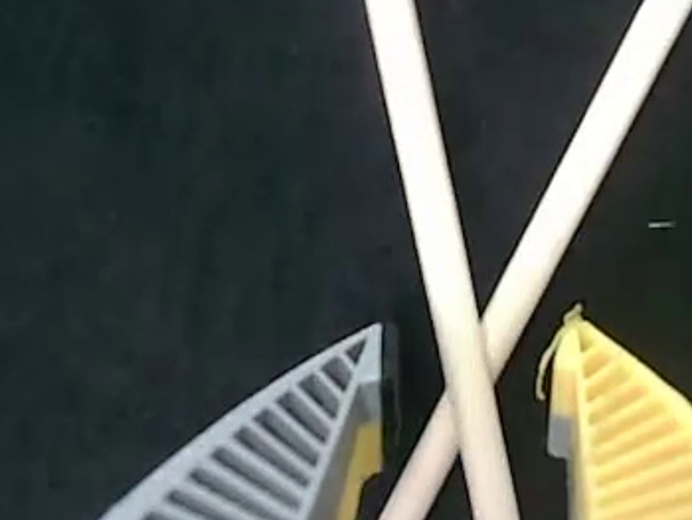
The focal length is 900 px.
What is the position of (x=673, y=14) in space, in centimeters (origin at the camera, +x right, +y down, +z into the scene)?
(4.2, -3.1, 11.0)

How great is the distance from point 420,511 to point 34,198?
0.231 feet

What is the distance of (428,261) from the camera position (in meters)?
0.121

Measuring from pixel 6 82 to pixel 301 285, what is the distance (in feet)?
0.162

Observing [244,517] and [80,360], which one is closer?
[244,517]

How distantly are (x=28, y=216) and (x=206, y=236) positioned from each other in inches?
1.01

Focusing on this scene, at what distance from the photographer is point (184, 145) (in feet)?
0.415

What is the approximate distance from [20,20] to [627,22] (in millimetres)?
82

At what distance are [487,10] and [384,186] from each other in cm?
2.7

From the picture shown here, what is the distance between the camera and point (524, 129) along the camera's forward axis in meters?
0.117

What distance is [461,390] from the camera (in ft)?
0.398

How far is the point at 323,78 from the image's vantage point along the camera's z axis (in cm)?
12.1

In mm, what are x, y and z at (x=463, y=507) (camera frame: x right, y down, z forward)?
(17, 36, 132)

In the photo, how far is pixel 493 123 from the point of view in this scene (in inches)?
4.64

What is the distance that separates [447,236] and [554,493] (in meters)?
0.041

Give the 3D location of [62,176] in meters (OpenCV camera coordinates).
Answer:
(-0.040, -0.012, 0.131)

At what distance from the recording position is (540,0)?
0.113 meters

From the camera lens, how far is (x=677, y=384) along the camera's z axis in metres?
0.121

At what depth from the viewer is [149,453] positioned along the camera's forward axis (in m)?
0.138
